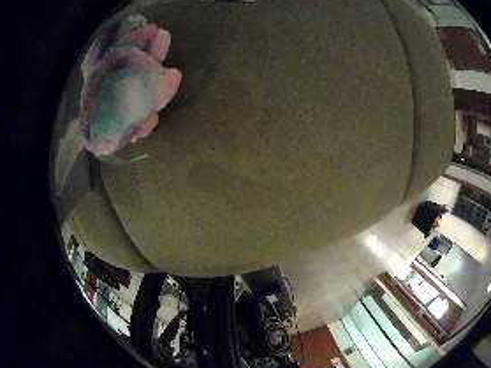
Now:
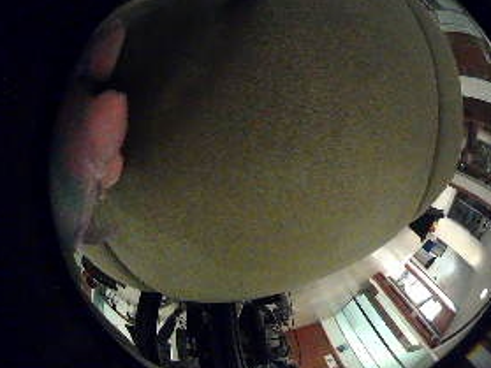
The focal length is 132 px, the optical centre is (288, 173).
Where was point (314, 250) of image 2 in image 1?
[296, 205]
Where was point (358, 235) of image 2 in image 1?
[337, 197]
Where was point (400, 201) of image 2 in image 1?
[378, 171]
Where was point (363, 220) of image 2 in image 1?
[338, 181]
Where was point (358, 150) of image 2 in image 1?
[318, 117]
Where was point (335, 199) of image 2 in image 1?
[305, 154]
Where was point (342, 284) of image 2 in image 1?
[347, 284]
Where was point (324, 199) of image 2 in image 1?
[296, 153]
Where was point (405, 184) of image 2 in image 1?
[379, 154]
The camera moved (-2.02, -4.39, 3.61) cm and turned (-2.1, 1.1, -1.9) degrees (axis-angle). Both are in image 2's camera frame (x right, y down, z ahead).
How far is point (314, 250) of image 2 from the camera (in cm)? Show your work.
Same point in image 1: (296, 205)
Lens distortion: too large to triangulate
Estimated depth ≈ 11.7 cm
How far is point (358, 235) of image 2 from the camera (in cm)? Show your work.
Same point in image 1: (337, 197)
Lens distortion: too large to triangulate
Estimated depth ≈ 13.2 cm
